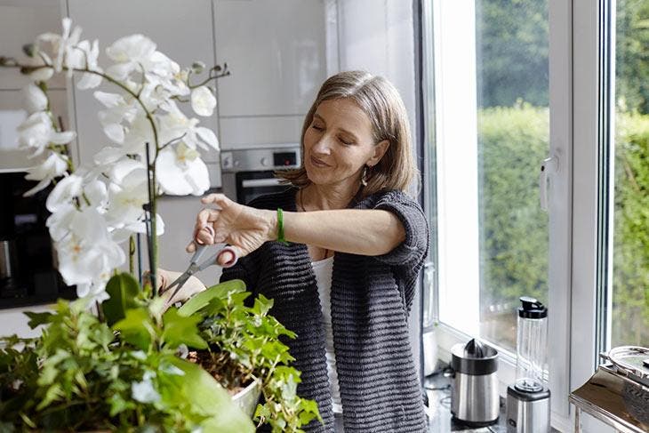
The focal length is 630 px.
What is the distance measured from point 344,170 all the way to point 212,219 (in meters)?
0.37

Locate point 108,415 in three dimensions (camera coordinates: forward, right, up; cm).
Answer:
(45, -16, -14)

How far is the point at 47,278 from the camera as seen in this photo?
250cm

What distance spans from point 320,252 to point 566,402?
669 mm

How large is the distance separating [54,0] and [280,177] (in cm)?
169

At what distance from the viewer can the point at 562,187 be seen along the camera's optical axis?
4.59ft

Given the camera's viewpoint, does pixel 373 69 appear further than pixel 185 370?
Yes

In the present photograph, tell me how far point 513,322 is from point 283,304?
861 mm

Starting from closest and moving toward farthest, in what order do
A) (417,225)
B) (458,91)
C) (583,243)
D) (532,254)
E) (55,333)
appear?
(55,333)
(417,225)
(583,243)
(532,254)
(458,91)

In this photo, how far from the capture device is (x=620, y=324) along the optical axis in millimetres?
1305

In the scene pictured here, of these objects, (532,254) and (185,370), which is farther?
(532,254)

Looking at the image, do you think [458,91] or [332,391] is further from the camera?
[458,91]

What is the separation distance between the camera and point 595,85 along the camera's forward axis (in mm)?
1271

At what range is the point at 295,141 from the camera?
255cm

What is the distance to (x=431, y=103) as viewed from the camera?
6.81 ft

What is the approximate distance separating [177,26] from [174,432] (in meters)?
2.18

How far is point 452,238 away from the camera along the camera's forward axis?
6.77ft

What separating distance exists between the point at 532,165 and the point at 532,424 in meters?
0.64

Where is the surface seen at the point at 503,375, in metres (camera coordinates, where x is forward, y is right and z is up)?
(1.69, 0.48, -0.43)

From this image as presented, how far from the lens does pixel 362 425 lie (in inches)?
45.9

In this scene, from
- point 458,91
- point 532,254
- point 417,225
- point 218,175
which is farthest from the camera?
point 218,175

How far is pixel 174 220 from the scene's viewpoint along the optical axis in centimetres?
242

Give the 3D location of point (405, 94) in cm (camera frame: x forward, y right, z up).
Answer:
(182, 24, 35)
